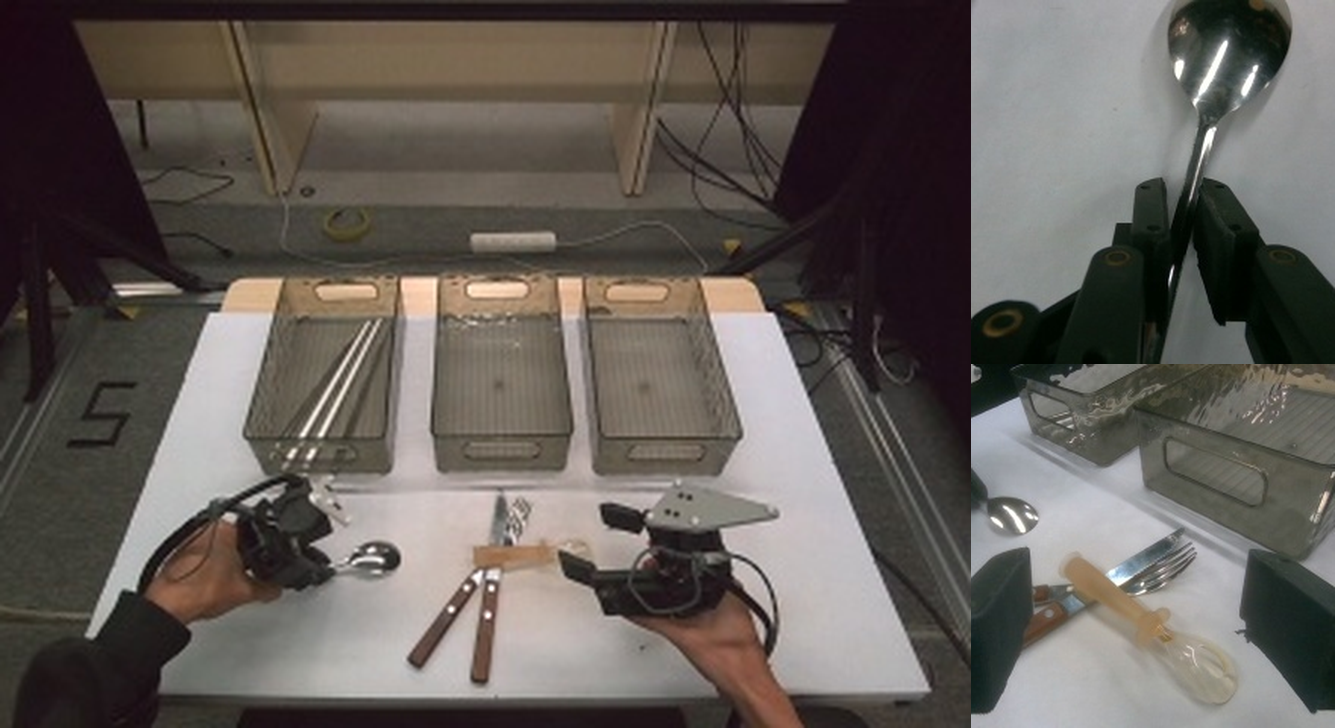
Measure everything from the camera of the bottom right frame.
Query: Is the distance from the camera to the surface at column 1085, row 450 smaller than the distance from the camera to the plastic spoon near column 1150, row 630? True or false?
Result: false
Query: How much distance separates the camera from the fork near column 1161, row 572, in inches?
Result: 9.2 inches
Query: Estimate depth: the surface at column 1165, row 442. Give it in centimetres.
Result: 25.0 centimetres
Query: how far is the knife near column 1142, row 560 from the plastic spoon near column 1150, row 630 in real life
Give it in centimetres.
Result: 6.2 centimetres
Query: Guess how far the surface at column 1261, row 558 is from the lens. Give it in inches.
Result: 3.8 inches
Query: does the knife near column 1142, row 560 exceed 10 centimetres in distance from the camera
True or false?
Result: true
